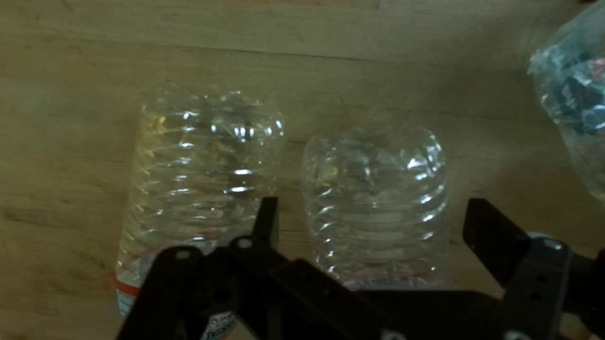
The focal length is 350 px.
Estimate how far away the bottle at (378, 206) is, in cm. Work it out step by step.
Real span ≈ 8.1 cm
Opposite edges: (306, 210), (446, 203)
Span in the image = √((446 - 306)² + (210 - 203)²) = 140 px
Depth = focal length · real span / span in the image = 350 · 8.1 / 140 = 20.2 cm
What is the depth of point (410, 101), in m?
0.177
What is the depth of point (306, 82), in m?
0.180
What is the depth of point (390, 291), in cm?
9.6
